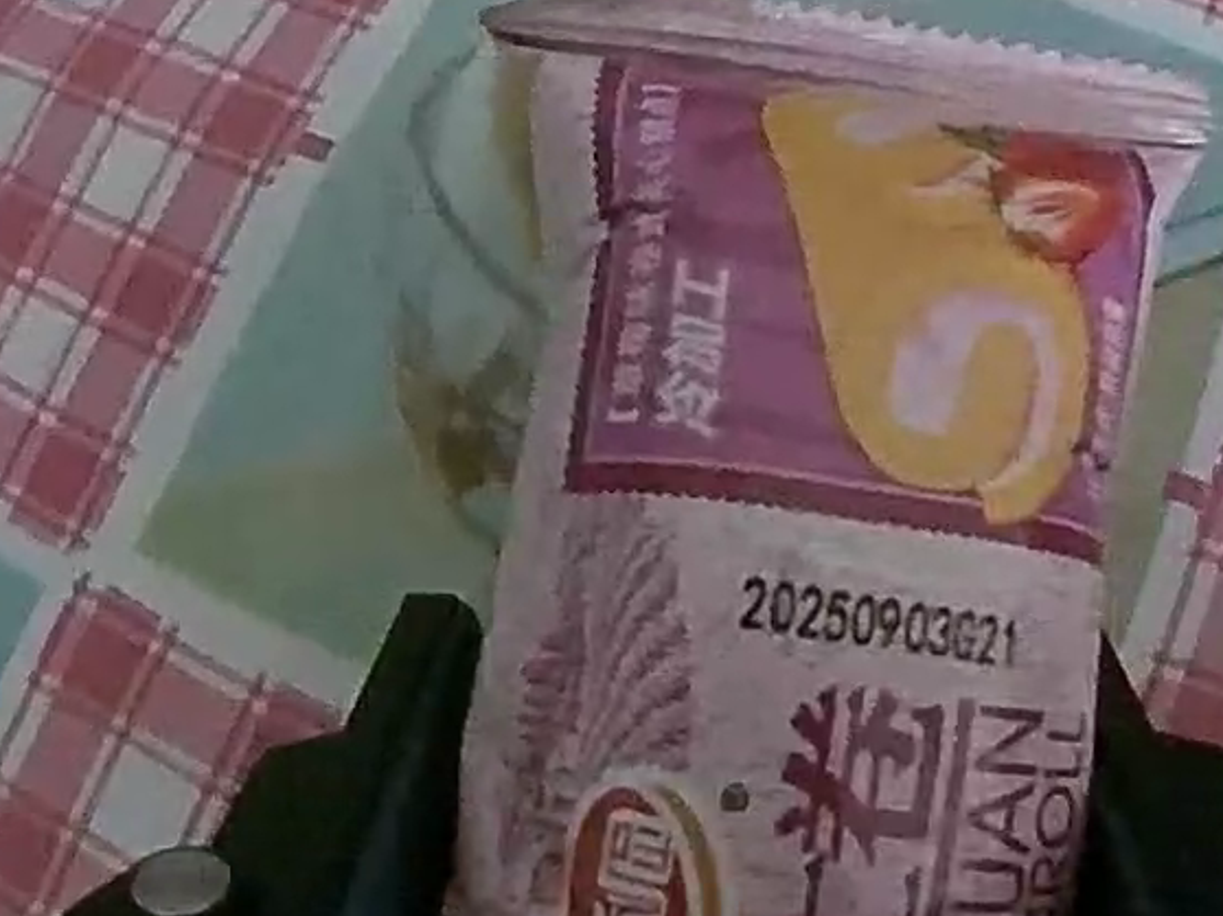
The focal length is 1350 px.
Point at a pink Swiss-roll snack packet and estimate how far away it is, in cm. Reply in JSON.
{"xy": [781, 713], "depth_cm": 8.4}
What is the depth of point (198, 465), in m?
0.156
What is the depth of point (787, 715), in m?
0.084
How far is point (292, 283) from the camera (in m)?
0.164
